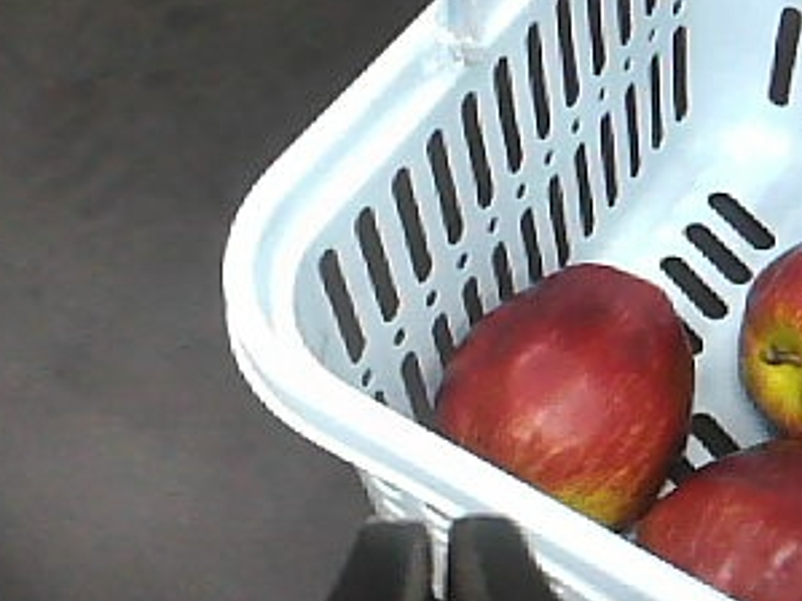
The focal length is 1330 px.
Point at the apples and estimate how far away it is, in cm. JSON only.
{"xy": [569, 387], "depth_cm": 37.2}
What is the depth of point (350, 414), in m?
0.294
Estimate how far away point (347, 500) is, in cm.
43.9
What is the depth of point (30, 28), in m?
0.608
